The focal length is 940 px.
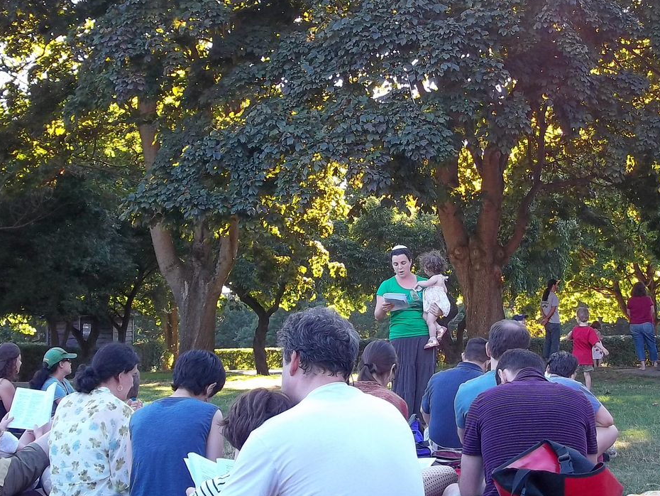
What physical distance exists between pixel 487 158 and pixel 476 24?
475cm

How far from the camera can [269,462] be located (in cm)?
381

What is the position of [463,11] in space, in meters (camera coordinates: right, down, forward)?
(2.21, -3.91, 15.28)

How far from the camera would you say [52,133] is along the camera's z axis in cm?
2440

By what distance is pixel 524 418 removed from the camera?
487cm

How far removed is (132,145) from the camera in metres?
28.7

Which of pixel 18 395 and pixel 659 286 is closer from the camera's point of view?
pixel 18 395

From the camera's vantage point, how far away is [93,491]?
6.96 meters

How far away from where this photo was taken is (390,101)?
15167 millimetres

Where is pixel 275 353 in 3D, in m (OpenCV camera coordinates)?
(-2.65, 5.19, 46.85)

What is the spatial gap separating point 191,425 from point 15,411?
11.6 ft

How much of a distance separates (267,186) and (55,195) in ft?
50.5

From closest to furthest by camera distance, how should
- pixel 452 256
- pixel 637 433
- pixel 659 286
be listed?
pixel 637 433 → pixel 452 256 → pixel 659 286

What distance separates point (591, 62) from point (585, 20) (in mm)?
753

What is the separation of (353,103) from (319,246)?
1442 centimetres

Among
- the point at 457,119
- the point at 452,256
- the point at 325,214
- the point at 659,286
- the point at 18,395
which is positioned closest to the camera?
the point at 18,395

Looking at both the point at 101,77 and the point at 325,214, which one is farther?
the point at 325,214

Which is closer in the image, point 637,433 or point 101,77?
point 637,433

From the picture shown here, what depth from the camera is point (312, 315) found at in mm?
4073

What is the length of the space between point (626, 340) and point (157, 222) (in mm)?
17278

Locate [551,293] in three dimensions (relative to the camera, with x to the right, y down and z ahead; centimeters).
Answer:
(404, 84, 1692)

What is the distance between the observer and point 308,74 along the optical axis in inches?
617

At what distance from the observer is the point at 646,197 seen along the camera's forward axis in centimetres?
2055
